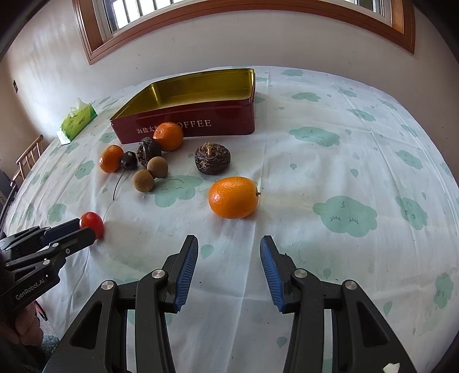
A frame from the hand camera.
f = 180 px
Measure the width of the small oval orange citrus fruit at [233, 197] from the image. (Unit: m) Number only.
0.041

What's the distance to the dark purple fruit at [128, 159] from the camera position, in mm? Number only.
201

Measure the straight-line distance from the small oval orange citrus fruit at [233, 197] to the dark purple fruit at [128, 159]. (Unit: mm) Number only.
157

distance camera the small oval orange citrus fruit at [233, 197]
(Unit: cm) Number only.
13.5

